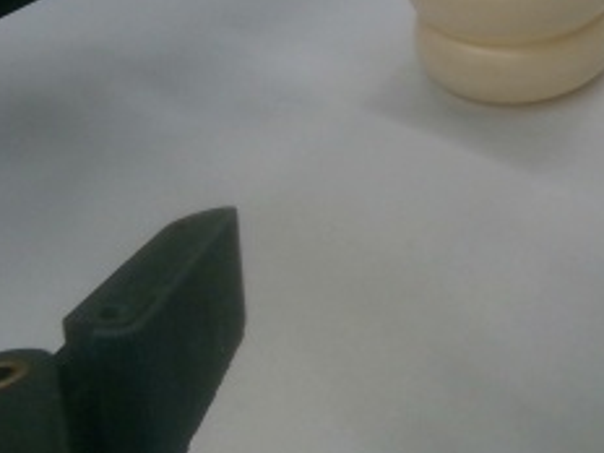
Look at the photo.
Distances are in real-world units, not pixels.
Measured point to point, pixel (50, 19) and pixel (584, 53) are 39 cm apart.
Measured point to point, pixel (131, 342) and pixel (438, 303) are 15 cm apart.
Measured point to point, pixel (180, 423) and pixel (259, 363) are 13 cm apart.
Pixel (147, 68) has a depth from the camera of 37 cm.
Comparing pixel (584, 53) with pixel (131, 342), the nearer to the camera is pixel (131, 342).
The camera's distance to pixel (259, 363) comes out to 21 cm.
Measured from the camera, pixel (50, 19) is 45 cm away.
The camera sees pixel (180, 423) at a depth of 8 cm.
